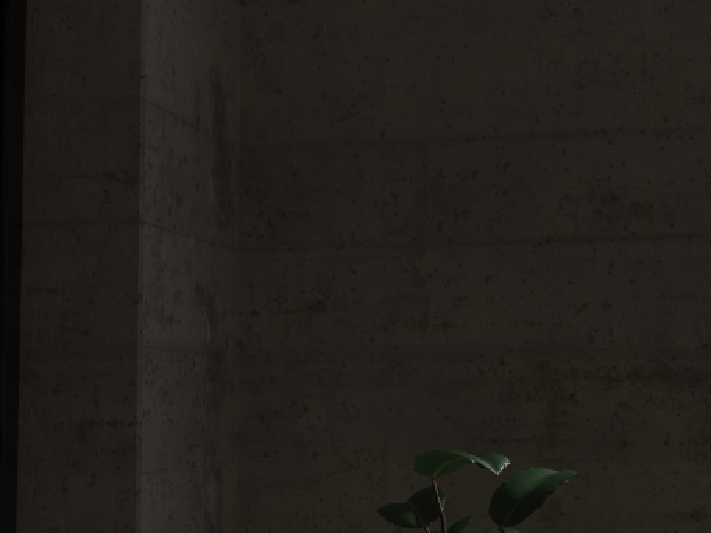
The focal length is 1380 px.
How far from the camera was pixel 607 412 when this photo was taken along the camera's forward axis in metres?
2.47

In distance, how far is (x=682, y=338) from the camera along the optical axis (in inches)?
96.3

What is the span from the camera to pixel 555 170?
2533 mm

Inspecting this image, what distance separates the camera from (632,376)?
246 cm

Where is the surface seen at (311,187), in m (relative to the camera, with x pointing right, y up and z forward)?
(-0.08, 0.15, 2.65)

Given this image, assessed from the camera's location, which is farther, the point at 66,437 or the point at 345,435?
the point at 345,435

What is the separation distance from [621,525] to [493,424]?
0.29m

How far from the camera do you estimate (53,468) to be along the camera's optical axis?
88.8 inches

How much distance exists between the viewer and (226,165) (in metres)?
2.64

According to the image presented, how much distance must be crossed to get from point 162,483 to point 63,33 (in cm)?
76

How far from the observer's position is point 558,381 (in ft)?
8.19

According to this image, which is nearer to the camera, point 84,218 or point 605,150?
point 84,218

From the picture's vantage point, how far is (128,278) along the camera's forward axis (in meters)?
2.25

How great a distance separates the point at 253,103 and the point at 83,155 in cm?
49

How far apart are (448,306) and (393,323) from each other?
108mm

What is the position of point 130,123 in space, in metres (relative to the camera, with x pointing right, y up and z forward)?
(-0.36, 0.23, 2.28)

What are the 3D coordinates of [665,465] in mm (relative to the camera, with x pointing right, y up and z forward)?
(553, -356, 2433)

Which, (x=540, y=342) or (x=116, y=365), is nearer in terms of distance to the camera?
(x=116, y=365)

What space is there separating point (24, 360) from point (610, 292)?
3.34ft

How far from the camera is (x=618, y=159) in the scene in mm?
2506

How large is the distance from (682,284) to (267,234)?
0.79 metres
